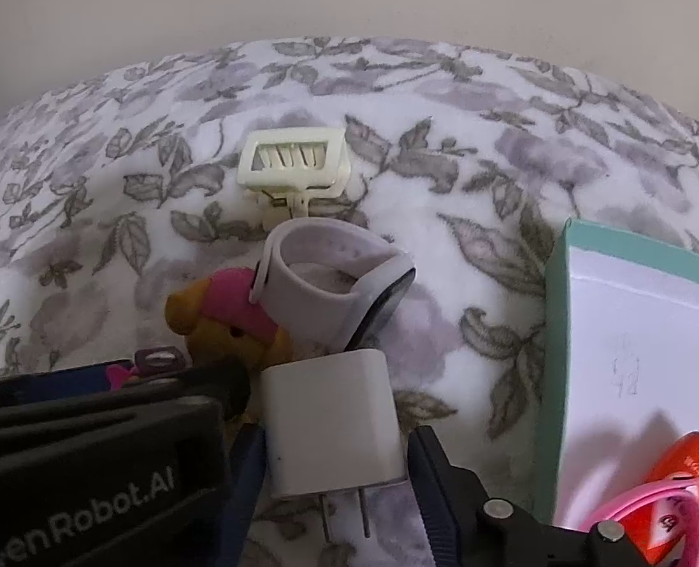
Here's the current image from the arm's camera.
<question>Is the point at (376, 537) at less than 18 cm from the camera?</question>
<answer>Yes.</answer>
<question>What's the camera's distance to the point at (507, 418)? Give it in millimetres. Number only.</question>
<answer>127</answer>
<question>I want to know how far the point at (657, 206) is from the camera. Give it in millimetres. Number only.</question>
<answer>175</answer>
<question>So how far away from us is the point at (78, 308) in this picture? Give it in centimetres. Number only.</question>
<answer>17.8</answer>
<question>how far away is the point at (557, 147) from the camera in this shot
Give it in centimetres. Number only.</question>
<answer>20.3</answer>
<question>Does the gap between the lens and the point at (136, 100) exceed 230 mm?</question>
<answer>Yes.</answer>
